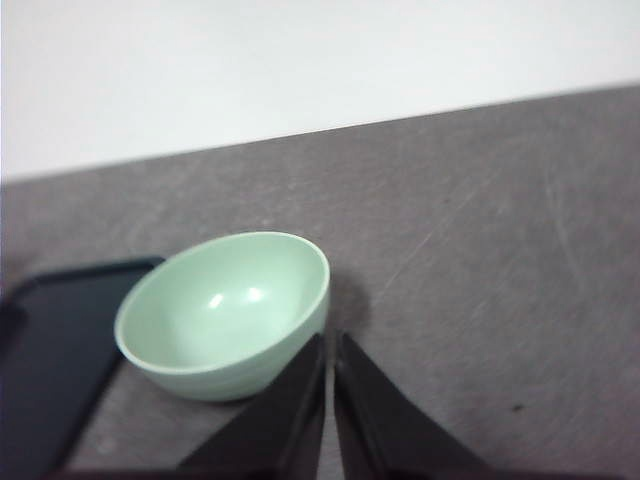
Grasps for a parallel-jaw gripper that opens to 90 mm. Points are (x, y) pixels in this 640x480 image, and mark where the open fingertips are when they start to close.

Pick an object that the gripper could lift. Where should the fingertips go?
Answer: [[288, 320], [371, 294]]

